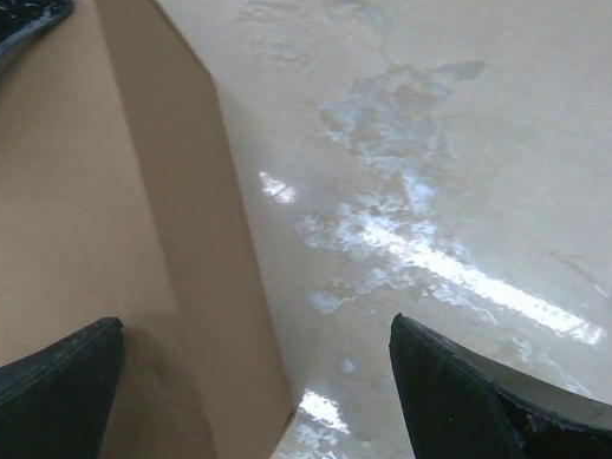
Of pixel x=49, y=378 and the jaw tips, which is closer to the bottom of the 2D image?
pixel x=49, y=378

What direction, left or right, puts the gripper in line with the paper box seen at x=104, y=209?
left

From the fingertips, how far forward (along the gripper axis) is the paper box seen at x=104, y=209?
around 3.8 centimeters

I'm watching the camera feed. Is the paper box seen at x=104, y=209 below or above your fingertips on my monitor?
above

